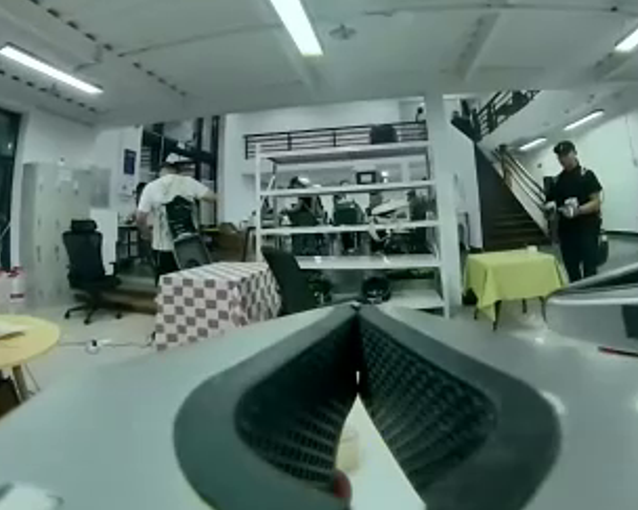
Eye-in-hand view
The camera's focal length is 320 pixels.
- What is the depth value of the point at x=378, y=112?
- 551.2 cm
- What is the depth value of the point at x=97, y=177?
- 446.5 cm
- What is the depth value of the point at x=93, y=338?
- 295.3 cm
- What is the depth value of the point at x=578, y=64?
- 281.0 cm
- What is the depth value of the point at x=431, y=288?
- 382.6 cm
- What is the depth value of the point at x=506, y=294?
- 248.7 cm
